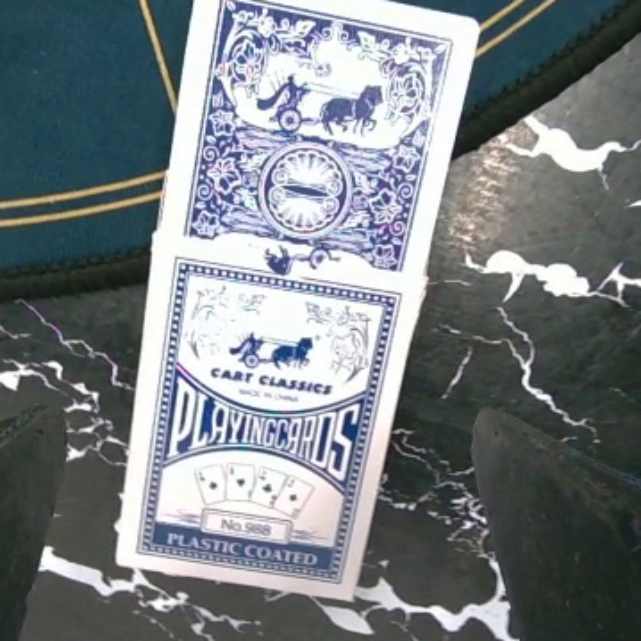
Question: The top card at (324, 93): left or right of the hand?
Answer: Looks like right.

